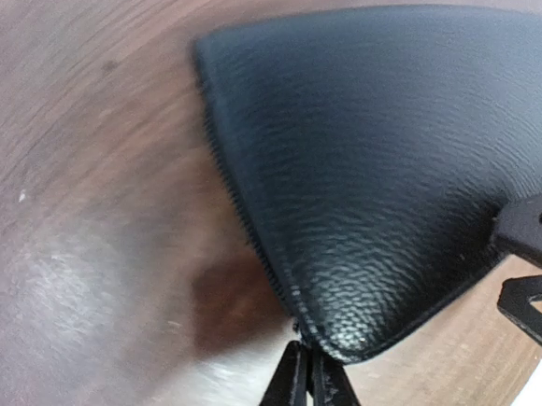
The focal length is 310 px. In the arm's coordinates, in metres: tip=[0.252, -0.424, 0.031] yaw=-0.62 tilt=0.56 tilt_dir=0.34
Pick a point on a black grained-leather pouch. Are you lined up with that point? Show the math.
Black grained-leather pouch: at (377, 133)
Where the gripper would land: (291, 331)
Offset right in the image ≈ 0.015 m
Offset up in the image ≈ 0.070 m
Image right, in the arm's axes = (cos(yaw), sin(yaw)) = (cos(-0.62), sin(-0.62)) = (0.814, -0.581)
Image up, in the arm's axes = (-sin(yaw), cos(yaw)) = (0.581, 0.814)
Move = offset right * image right + offset up * image up = 0.015 * (0.814, -0.581) + 0.070 * (0.581, 0.814) = (0.053, 0.048) m
New position = tip + move = (0.252, -0.424) + (0.053, 0.048) = (0.305, -0.376) m
Distance to move = sqrt(0.053^2 + 0.048^2) = 0.072 m
Lined up (within 0.02 m)? 0.072 >= 0.02, so no
